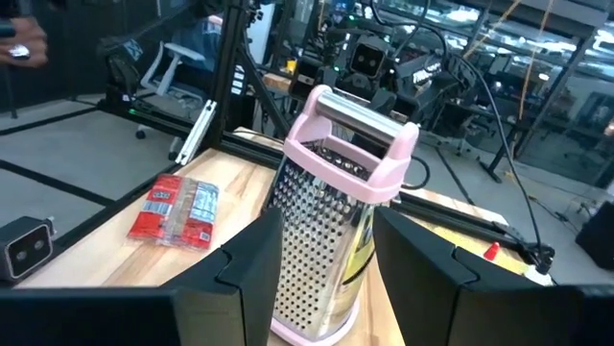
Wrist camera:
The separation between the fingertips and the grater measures 0.167 m.
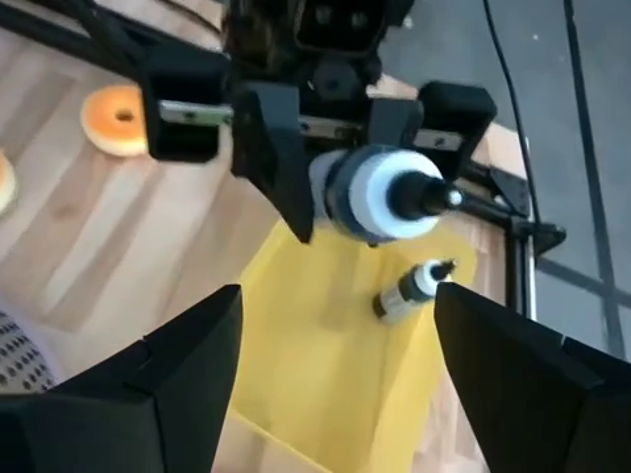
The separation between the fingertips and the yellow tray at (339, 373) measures 0.317 m.
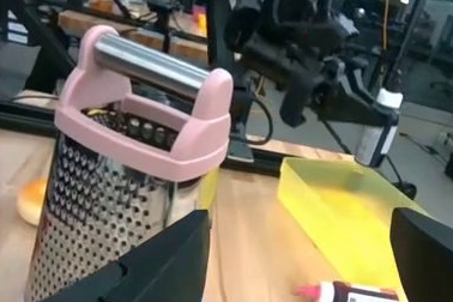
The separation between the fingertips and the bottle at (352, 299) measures 0.374 m.
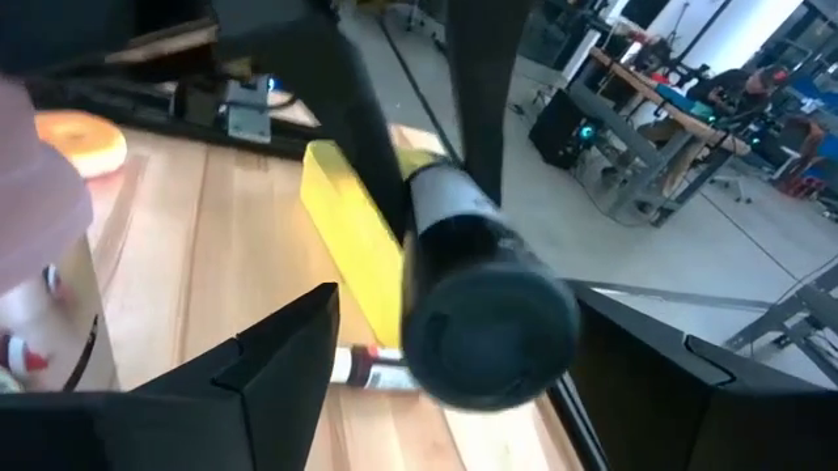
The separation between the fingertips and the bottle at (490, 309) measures 0.032 m.
